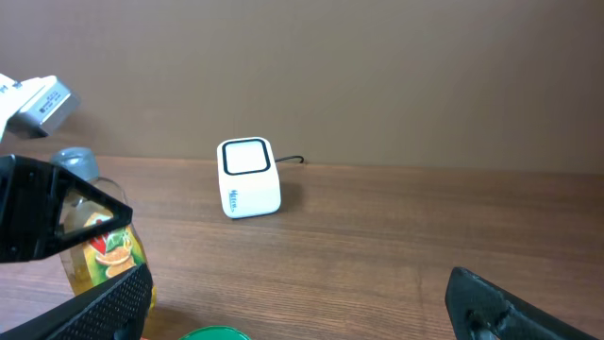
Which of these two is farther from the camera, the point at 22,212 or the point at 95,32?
the point at 95,32

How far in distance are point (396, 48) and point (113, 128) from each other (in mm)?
636

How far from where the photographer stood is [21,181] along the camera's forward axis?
0.19 m

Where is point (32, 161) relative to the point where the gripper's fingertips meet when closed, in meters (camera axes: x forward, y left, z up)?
(0.103, 0.174, 0.040)

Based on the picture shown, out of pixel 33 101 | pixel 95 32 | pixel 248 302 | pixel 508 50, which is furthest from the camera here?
pixel 95 32

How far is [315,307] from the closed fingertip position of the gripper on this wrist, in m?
0.25

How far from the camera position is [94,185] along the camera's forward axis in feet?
0.82

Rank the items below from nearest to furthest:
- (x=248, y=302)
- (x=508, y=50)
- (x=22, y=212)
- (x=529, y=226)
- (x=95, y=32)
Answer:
(x=22, y=212), (x=248, y=302), (x=529, y=226), (x=508, y=50), (x=95, y=32)

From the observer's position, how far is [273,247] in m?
0.41

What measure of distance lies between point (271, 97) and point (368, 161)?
0.24 metres

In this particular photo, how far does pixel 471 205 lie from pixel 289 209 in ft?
0.96

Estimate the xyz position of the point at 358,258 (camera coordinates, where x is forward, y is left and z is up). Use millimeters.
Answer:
(388, -75, -113)

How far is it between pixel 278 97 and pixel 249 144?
0.448 feet

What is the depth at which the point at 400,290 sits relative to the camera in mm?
338

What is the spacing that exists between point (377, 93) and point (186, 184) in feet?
1.31

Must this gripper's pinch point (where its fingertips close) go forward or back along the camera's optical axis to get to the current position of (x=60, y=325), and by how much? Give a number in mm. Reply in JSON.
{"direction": "back", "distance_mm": 35}

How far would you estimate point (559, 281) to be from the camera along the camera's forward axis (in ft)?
1.12

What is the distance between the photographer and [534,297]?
0.32 m

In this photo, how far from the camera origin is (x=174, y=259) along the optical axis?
0.40 metres

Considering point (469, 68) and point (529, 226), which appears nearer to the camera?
point (529, 226)

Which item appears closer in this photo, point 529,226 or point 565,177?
point 529,226

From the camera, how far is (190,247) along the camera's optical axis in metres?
0.41

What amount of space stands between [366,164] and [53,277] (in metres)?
0.54

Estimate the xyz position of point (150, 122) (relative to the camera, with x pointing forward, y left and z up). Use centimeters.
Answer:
(68.2, 33.1, 10.5)

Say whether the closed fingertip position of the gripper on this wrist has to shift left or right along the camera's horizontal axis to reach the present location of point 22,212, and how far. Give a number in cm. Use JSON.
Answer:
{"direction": "left", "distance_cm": 17.4}

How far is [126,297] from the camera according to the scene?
0.267 feet

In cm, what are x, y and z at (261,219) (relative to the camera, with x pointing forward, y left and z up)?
(47.5, 5.7, -7.8)
